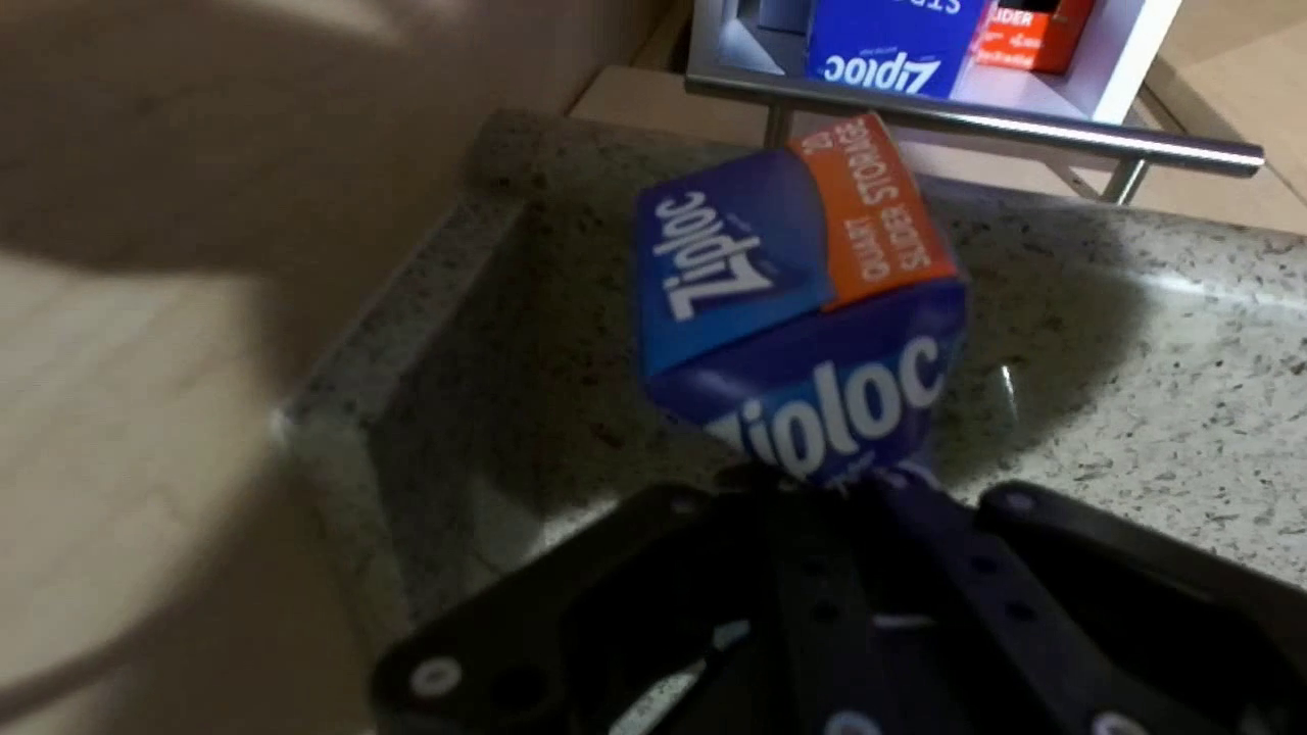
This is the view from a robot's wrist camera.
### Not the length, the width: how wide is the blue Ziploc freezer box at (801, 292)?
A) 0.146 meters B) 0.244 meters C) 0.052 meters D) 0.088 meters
C

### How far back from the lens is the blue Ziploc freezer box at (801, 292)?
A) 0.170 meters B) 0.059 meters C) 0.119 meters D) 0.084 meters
C

